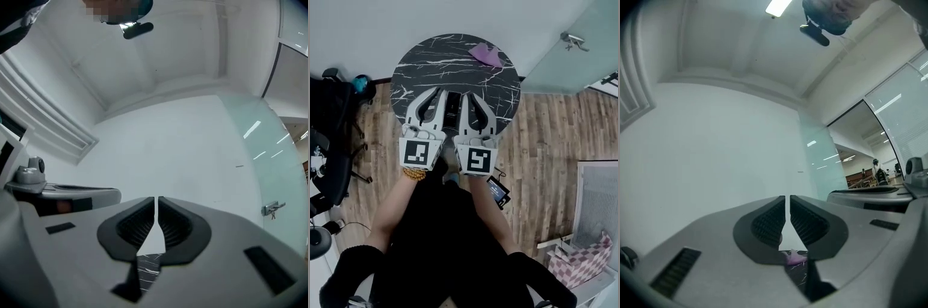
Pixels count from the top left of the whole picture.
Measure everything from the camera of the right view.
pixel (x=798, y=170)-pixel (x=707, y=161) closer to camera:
Pixel (x=707, y=161)
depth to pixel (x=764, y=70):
153.1 centimetres
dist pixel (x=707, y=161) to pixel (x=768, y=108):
100.6 centimetres
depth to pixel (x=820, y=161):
117.3 centimetres
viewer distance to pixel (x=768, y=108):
122.4 centimetres
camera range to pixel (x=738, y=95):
107.7 centimetres
